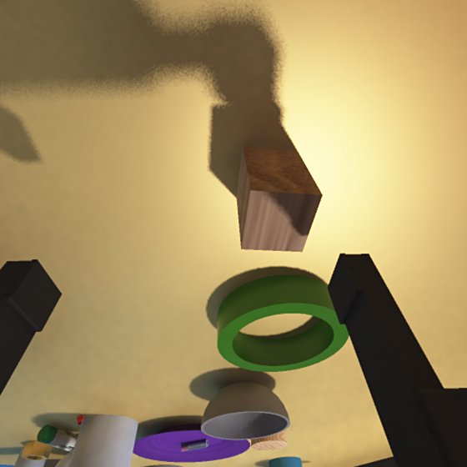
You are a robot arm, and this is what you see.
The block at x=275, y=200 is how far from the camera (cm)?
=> about 10.1 cm
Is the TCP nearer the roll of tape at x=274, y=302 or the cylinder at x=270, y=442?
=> the roll of tape
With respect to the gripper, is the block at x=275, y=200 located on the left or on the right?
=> right
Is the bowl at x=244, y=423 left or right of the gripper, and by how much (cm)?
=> right by 2.9 cm
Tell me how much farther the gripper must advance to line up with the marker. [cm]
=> about 3.2 cm
